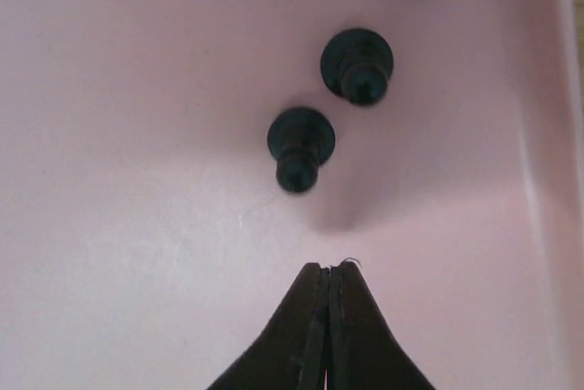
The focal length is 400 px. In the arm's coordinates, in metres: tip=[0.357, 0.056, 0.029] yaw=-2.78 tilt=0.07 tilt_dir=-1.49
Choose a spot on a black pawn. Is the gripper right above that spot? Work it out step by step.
Black pawn: at (301, 133)
Spot straight below the gripper: (332, 246)
Gap right in the picture ~ -0.007 m
Gap up in the picture ~ 0.036 m
Picture right, in the arm's axes = (cos(yaw), sin(yaw)) = (cos(-2.78), sin(-2.78)) = (-0.935, -0.354)
Picture up, in the arm's axes = (-sin(yaw), cos(yaw)) = (0.354, -0.935)
Move = gap right * picture right + gap up * picture up = -0.007 * (-0.935, -0.354) + 0.036 * (0.354, -0.935) = (0.019, -0.031) m
New position = tip + move = (0.357, 0.056) + (0.019, -0.031) = (0.376, 0.025) m
Distance to move = sqrt(0.019**2 + (-0.031)**2) = 0.036 m
Lined up (within 0.02 m)? 0.036 >= 0.02, so no
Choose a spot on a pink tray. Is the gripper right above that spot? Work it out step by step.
Pink tray: at (167, 21)
Spot straight below the gripper: (332, 246)
Gap right in the picture ~ -0.036 m
Gap up in the picture ~ 0.058 m
Picture right, in the arm's axes = (cos(yaw), sin(yaw)) = (cos(-2.78), sin(-2.78)) = (-0.935, -0.354)
Picture up, in the arm's axes = (-sin(yaw), cos(yaw)) = (0.354, -0.935)
Move = gap right * picture right + gap up * picture up = -0.036 * (-0.935, -0.354) + 0.058 * (0.354, -0.935) = (0.054, -0.041) m
New position = tip + move = (0.357, 0.056) + (0.054, -0.041) = (0.411, 0.015) m
Distance to move = sqrt(0.054**2 + (-0.041)**2) = 0.068 m
Lined up (within 0.02 m)? 0.068 >= 0.02, so no
